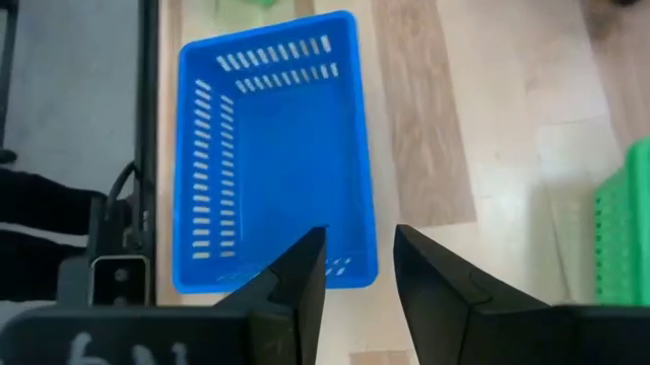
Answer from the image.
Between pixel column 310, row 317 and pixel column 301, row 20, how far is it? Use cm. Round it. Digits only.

17

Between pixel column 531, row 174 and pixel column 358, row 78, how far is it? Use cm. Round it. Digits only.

12

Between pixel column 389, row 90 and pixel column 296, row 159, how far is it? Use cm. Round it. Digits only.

8

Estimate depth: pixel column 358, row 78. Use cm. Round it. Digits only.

18

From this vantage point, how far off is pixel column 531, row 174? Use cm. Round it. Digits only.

20

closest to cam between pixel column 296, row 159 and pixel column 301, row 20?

pixel column 301, row 20

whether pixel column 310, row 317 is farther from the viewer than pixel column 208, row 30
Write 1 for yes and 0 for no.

0

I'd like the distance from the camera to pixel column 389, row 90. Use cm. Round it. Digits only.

24

